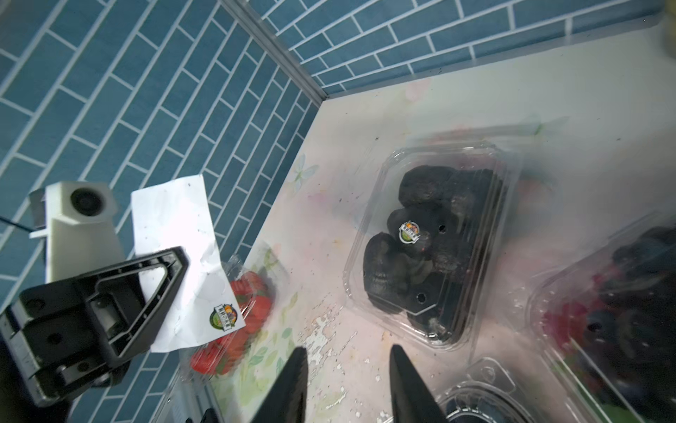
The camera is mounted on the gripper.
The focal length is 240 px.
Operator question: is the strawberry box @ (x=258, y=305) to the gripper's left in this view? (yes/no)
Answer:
yes
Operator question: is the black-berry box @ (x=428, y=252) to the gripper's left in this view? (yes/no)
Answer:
no
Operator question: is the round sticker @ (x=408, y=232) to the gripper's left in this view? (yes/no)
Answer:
no
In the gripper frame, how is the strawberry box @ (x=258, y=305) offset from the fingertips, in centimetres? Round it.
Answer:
Measured from the fingertips in the end effector's frame, the strawberry box @ (x=258, y=305) lies 16 centimetres left, 25 centimetres down and 28 centimetres forward.
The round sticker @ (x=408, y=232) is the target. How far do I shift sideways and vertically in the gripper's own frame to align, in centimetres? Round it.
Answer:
The in-plane displacement from the gripper axis to the round sticker @ (x=408, y=232) amounts to 7 centimetres right and 4 centimetres down.
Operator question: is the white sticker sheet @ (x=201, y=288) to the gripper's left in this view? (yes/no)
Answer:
yes
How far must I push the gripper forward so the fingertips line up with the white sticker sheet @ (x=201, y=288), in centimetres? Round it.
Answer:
6 centimetres in the pointing direction.
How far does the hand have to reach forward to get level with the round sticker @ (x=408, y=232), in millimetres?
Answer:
Around 158 millimetres forward.
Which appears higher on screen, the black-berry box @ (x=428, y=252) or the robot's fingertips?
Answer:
In the frame, the black-berry box @ (x=428, y=252) appears higher than the robot's fingertips.
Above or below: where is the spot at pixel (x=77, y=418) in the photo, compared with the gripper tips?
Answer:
The spot at pixel (x=77, y=418) appears below the gripper tips in the photo.
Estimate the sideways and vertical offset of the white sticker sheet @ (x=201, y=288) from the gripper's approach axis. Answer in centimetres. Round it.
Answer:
The gripper should go 9 centimetres left and 2 centimetres down.
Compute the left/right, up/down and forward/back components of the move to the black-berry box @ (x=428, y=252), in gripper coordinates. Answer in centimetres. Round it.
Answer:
Measured from the fingertips in the gripper's own frame, the black-berry box @ (x=428, y=252) lies 8 centimetres right, 4 centimetres down and 13 centimetres forward.
